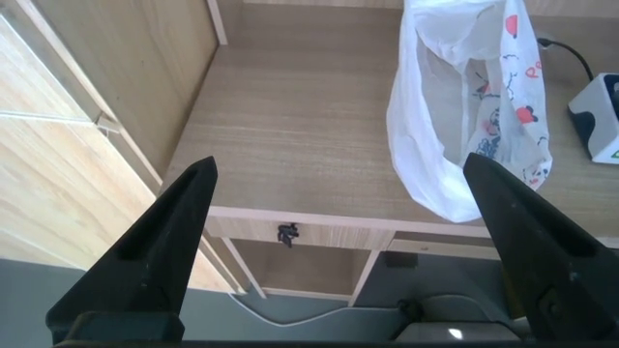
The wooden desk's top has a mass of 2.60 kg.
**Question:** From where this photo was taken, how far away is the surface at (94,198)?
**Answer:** 484mm

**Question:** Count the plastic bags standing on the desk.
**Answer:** One bag

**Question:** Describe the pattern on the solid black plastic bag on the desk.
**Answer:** The bag on the desk is not black; it is white with red and dark printed designs.

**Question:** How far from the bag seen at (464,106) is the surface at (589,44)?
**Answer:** 306mm

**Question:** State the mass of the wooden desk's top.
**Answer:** 2.60 kg

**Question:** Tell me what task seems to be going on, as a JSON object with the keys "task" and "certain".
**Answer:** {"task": "gripper held open above a wooden desk, exact task unclear", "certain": false}

